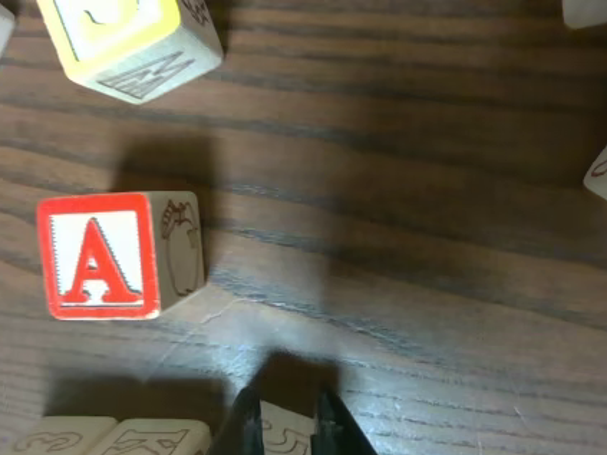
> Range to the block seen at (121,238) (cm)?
10.6 centimeters.
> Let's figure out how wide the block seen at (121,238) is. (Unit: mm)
40 millimeters.
